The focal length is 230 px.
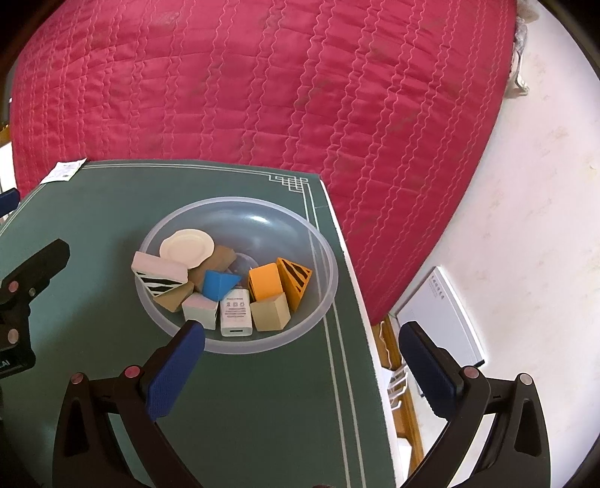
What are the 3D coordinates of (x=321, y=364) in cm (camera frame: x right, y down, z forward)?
(2.1, 10.8, 20.8)

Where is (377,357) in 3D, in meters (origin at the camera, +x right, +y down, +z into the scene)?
(0.083, 0.111, 0.224)

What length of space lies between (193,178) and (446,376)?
0.474 metres

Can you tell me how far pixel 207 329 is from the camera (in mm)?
203

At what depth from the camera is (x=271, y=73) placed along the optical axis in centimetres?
36.9

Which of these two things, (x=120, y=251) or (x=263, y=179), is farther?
(x=263, y=179)

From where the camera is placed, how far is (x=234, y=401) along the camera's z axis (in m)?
0.163

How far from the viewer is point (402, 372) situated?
820 millimetres

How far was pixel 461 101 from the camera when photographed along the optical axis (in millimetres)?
399

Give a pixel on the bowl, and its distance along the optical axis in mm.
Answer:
(240, 210), 316 mm

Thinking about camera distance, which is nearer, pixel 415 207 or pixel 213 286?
pixel 213 286

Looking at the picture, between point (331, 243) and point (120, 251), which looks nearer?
point (120, 251)

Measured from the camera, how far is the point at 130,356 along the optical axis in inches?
6.22

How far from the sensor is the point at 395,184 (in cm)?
56.8

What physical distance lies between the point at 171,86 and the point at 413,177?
0.647 metres

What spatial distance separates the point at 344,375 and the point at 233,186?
364mm

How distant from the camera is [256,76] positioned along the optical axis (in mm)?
371

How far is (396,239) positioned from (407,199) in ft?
0.469
